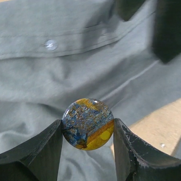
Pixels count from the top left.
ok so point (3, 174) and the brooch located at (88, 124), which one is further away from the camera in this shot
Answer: brooch located at (88, 124)
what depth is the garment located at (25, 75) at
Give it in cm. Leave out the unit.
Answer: 19.9
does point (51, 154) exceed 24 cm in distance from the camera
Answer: No.
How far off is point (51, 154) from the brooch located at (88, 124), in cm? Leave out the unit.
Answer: 4.0
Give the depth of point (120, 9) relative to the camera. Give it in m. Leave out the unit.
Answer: 0.120
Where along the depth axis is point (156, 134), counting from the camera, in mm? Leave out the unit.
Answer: 236
